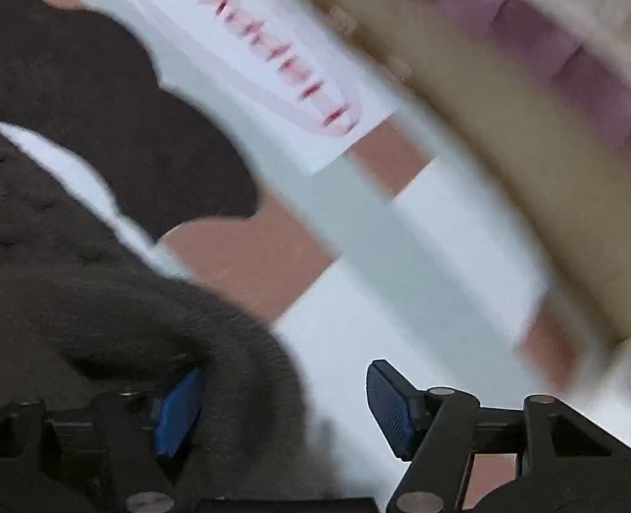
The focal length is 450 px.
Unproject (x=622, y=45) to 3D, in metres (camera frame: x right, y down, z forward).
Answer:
(0.193, -0.132, 0.220)

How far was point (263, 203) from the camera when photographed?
0.26m

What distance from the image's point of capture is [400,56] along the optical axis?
1.153 feet

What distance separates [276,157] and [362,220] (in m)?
0.07

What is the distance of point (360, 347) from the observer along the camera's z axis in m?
0.25

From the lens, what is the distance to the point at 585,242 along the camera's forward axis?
1.086 feet

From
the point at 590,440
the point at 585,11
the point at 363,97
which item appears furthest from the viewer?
the point at 363,97

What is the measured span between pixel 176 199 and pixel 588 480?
0.743 feet

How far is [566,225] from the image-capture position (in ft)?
1.10

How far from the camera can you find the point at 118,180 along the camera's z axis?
0.23 meters

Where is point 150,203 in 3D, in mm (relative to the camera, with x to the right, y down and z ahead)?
(-86, -29, 233)

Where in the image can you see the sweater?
[228,352]

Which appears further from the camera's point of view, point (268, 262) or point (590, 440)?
point (268, 262)

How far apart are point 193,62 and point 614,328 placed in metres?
0.40

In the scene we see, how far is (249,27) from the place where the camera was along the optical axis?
317 mm

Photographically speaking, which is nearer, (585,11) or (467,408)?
(467,408)

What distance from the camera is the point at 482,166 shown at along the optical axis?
0.35 meters

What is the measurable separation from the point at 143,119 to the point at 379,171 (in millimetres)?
154
